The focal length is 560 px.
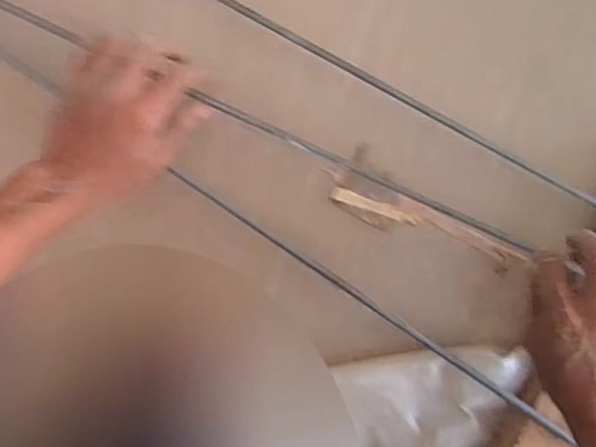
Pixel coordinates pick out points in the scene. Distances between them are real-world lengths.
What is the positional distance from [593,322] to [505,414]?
5.50 inches

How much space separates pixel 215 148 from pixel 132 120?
3.39 inches

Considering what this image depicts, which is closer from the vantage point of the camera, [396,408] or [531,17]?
[531,17]

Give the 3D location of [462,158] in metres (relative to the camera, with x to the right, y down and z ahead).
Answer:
(0.145, -0.056, 0.471)

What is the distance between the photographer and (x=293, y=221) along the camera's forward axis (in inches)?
19.38

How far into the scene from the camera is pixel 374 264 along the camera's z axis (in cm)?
49.2

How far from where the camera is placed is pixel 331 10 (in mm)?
482

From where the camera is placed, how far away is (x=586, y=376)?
1.193 ft

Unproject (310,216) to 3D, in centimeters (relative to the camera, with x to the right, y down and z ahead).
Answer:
(1.5, -0.6, 49.0)

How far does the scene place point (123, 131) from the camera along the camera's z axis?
40.3cm

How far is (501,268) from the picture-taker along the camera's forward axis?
1.591ft

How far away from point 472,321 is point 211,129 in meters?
0.280

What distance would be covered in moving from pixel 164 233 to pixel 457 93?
269mm

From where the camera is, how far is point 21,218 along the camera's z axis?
37.7cm

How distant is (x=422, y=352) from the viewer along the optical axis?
479mm

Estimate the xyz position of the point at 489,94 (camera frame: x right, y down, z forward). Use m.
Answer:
(0.163, -0.109, 0.453)

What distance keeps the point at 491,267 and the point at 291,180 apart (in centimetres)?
19.3

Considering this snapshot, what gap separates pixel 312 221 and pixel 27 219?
0.212m

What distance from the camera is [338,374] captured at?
19.44 inches
